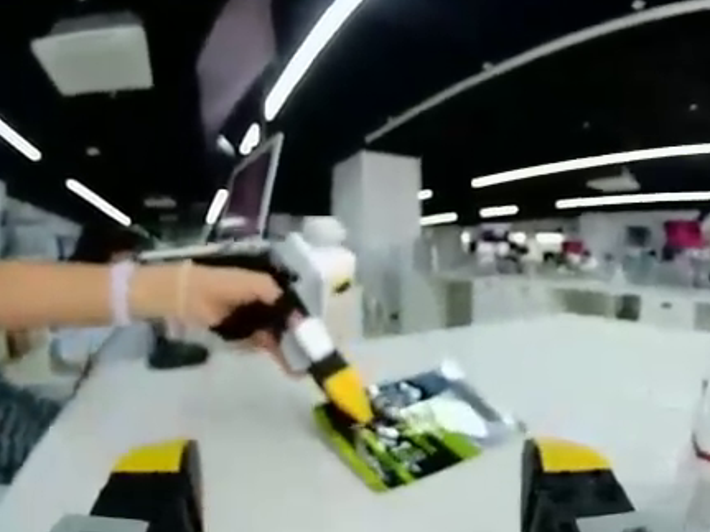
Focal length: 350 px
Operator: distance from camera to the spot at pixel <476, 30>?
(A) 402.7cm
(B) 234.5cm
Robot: B
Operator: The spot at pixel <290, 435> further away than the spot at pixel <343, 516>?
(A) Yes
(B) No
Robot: A
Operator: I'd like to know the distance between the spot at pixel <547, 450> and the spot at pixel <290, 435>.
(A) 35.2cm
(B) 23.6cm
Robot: B
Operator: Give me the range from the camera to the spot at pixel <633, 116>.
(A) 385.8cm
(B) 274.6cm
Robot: B
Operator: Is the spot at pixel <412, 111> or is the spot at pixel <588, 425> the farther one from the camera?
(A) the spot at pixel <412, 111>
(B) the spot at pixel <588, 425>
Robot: A
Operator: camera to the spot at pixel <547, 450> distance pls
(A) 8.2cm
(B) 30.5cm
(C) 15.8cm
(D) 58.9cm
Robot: A
